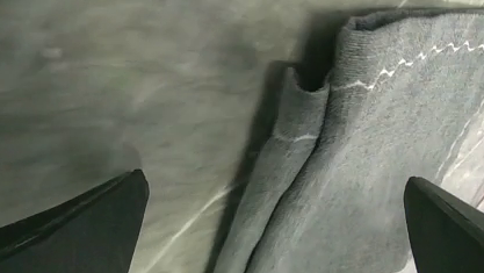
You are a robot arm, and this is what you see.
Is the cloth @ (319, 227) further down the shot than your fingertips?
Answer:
yes
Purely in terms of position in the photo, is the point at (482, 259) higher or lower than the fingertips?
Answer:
lower
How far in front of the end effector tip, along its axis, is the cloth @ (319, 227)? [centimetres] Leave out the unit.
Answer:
5.2
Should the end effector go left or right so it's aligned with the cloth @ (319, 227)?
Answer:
right
